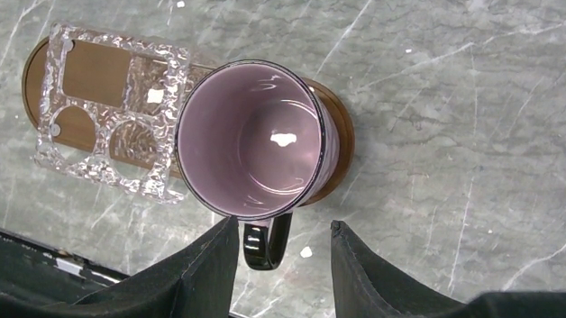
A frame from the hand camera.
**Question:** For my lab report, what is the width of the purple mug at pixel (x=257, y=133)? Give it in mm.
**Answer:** 88

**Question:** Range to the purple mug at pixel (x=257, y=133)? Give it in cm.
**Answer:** 30

